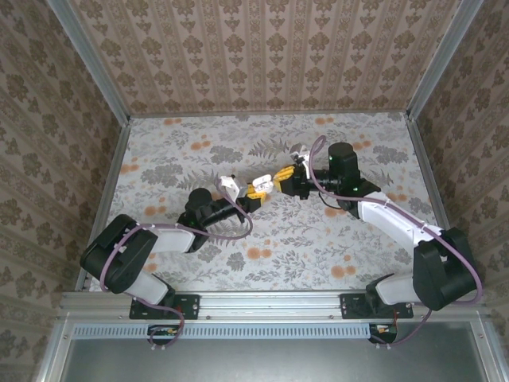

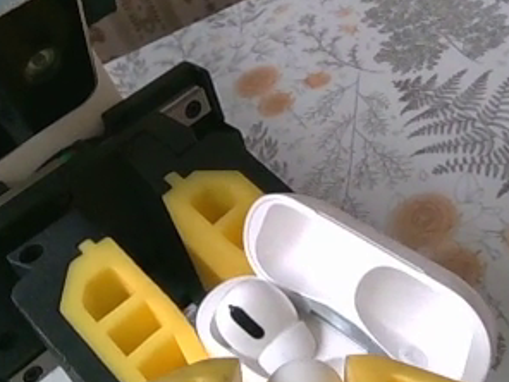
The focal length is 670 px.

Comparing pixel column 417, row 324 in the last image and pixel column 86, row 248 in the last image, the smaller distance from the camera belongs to pixel column 417, row 324 in the last image.
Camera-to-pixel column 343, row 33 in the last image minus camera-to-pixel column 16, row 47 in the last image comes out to forty-three centimetres.
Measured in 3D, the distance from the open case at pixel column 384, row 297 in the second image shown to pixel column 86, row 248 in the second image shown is seven centimetres.
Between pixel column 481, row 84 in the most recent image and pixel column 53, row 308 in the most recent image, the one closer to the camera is pixel column 53, row 308 in the most recent image.
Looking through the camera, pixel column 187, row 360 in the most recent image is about fifteen centimetres away.
